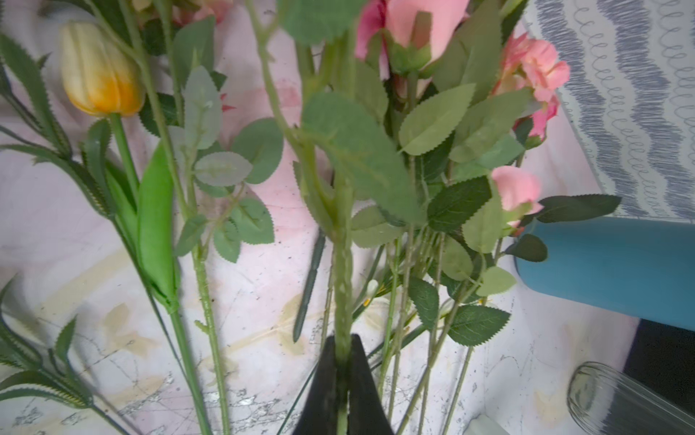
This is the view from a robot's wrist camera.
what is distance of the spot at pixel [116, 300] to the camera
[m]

0.157 metres

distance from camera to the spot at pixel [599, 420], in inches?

15.1 inches

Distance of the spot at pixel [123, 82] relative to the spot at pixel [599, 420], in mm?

693 millimetres

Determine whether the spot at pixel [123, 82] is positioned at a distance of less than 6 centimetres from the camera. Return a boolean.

false

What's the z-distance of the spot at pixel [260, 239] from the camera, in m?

0.188 metres

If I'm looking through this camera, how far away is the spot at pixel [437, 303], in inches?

7.7 inches

